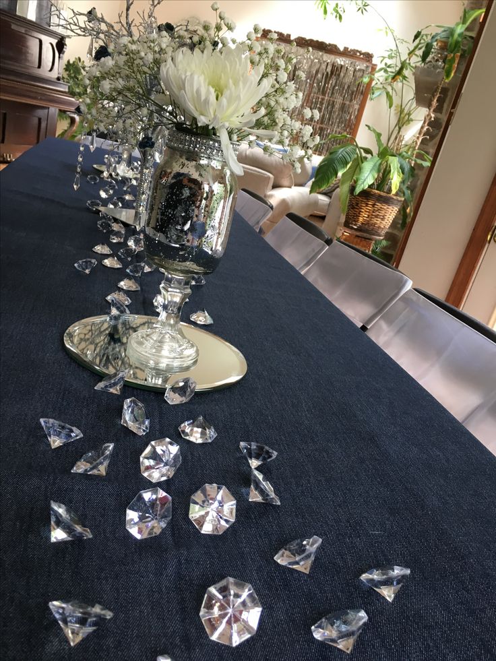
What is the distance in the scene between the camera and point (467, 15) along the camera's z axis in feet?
14.4

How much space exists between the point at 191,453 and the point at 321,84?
31.2 feet

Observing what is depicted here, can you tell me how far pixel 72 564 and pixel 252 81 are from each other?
1.73 ft

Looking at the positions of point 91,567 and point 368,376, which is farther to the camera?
point 368,376

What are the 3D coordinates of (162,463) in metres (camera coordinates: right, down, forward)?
(-0.09, 0.13, 0.57)

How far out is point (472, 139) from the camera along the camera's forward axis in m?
3.86

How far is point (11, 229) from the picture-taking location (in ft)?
4.25

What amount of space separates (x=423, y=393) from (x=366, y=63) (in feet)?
29.9

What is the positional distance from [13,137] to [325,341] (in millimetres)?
3649

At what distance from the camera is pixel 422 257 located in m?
4.24

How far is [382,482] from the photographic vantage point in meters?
0.66

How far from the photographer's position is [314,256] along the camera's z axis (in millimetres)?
2152

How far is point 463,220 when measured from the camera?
399 centimetres

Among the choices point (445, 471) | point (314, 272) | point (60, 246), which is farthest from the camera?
point (314, 272)

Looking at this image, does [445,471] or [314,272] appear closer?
[445,471]

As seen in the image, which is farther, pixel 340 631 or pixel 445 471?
pixel 445 471

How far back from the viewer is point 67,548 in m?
0.45

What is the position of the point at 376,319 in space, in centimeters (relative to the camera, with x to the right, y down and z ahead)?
(36, -3, 161)

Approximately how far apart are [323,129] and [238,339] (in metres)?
9.06

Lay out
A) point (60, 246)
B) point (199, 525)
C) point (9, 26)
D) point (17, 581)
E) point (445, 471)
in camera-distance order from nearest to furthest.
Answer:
point (17, 581) < point (199, 525) < point (445, 471) < point (60, 246) < point (9, 26)

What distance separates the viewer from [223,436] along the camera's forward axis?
0.67 meters

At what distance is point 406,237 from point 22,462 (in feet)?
14.1

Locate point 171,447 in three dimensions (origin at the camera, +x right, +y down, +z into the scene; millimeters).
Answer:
(-79, 122, 587)
